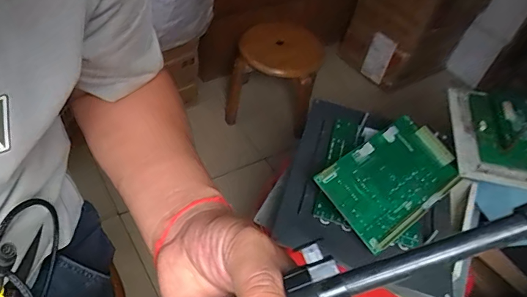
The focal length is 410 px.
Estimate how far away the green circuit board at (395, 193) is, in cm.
54.8
